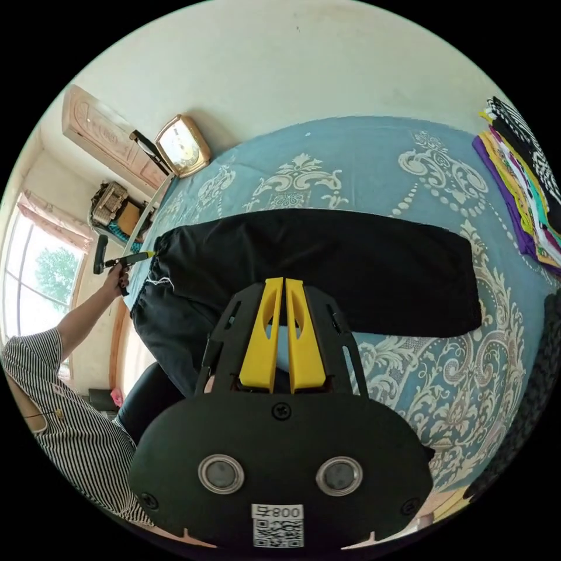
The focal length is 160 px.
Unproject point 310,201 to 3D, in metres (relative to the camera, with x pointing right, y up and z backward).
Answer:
(0.060, 0.173, -0.317)

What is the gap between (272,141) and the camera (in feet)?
1.599

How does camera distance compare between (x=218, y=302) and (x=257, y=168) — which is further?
(x=257, y=168)

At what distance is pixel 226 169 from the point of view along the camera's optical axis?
1.840ft

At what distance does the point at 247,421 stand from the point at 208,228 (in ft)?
1.623

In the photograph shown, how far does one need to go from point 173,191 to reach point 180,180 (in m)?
0.094

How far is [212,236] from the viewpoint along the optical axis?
1.366ft

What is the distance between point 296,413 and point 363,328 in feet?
0.626

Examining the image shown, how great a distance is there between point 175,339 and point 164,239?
43.7 cm

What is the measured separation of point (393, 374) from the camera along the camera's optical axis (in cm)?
16.4

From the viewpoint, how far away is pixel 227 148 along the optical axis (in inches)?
26.30

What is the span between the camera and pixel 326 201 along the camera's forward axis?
298mm

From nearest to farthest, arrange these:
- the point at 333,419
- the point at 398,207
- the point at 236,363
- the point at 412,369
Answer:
the point at 333,419 → the point at 236,363 → the point at 412,369 → the point at 398,207

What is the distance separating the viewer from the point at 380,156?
27.1 cm

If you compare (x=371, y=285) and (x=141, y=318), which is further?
(x=141, y=318)

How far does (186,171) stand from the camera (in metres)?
0.781

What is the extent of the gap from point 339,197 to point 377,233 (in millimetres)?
114

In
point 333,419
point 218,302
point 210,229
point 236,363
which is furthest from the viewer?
point 210,229

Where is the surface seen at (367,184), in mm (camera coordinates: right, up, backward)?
(171, 199, -268)

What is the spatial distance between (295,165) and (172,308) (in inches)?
20.12

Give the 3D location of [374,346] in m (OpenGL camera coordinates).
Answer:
(0.123, -0.083, -0.189)

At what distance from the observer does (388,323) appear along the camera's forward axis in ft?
0.616

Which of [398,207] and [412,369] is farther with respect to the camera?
[398,207]
